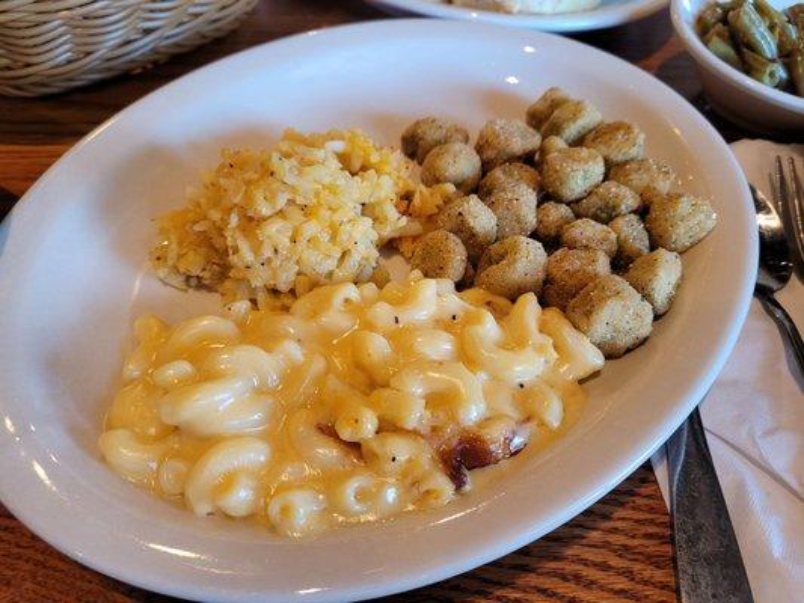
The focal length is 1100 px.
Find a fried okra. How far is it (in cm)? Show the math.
Pixel: (611, 315)
Edge pixels: (579, 293), (644, 339)
Size in pixels = √((644 - 579)² + (339 - 293)²) = 80 px
Real size ≈ 2.3 cm
Depth = focal length × real size / size in pixels = 1100 × 2.3 / 80 = 31.6 cm
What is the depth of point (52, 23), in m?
0.388
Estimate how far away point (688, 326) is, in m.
0.316
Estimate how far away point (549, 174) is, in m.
0.358
